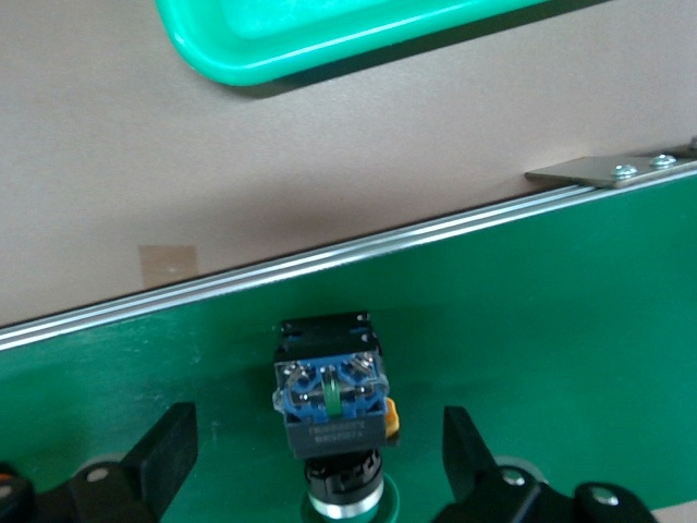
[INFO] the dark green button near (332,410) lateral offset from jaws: 0.5 centimeters right
